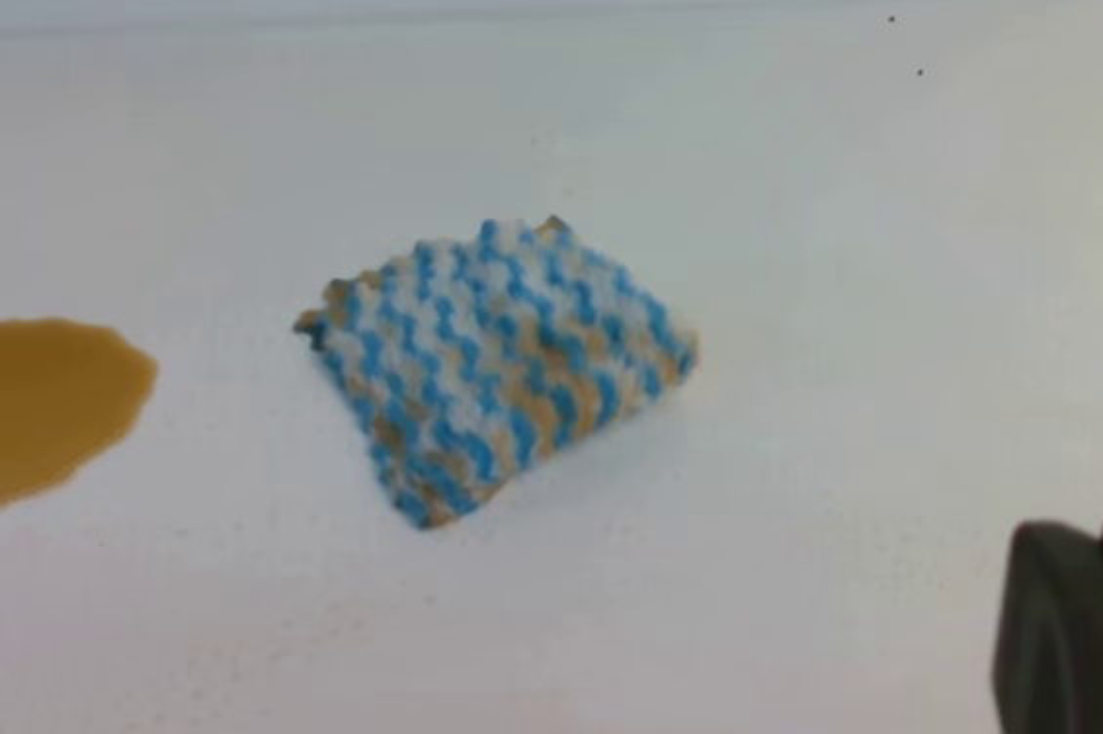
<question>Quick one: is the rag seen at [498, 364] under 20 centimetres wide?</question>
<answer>Yes.</answer>
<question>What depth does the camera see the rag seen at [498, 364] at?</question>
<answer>34.9 centimetres.</answer>
